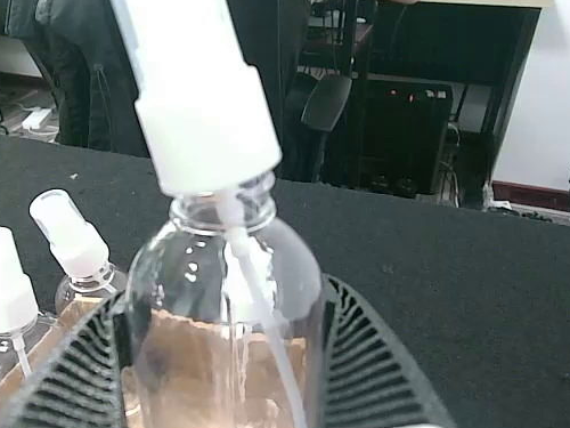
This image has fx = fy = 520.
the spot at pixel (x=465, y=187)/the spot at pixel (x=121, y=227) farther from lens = spot at pixel (x=465, y=187)
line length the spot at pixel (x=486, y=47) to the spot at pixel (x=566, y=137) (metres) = 0.37
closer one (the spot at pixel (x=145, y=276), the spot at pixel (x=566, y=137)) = spot at pixel (x=145, y=276)
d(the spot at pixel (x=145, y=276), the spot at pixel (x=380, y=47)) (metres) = 1.64
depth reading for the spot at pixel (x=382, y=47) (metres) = 1.63
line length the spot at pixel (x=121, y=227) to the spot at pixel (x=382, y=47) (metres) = 1.40
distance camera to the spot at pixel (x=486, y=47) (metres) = 1.58
